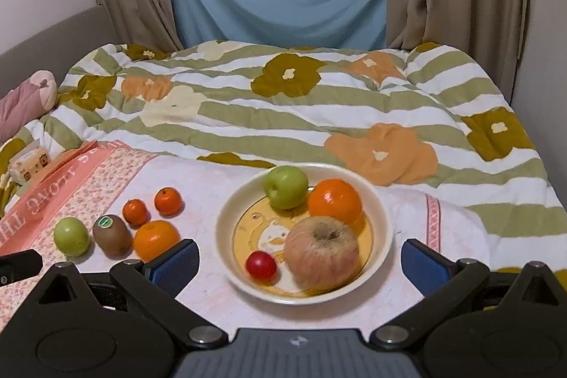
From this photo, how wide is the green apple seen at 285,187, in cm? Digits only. 5.5
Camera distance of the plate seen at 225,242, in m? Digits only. 0.348
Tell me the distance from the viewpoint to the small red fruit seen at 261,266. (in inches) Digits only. 12.1
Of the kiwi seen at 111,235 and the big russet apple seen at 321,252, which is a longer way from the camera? kiwi
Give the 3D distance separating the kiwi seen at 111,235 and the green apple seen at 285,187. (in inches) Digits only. 9.1
